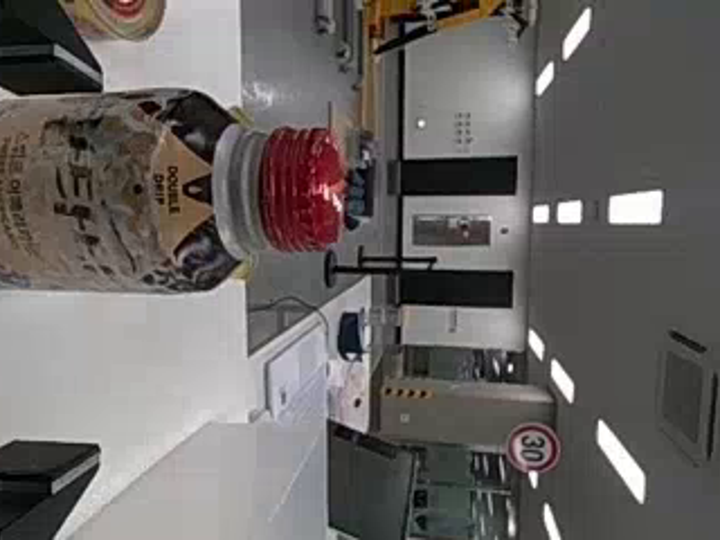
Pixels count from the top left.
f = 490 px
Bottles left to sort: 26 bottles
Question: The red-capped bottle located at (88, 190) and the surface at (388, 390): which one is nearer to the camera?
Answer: the red-capped bottle located at (88, 190)

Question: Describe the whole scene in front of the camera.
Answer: The view is turned on its side and shows a bottle with a red cap and a patterned label close to the camera, beside a white surface, with dark gripper fingers at the edge. Behind it is a large indoor space with a grey floor, white walls, dark panels and bright ceiling lights. A round sign with a red border and a laptop-like device on a white table are also visible.

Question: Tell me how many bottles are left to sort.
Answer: There are 26 bottles left to sort.

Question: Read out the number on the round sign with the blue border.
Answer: The border is red; it reads 30.

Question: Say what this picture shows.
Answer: It shows a sideways view of a capped drink bottle near a gripper in a brightly lit, workshop-like room.

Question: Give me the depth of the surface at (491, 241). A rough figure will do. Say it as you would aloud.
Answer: thirty-three feet

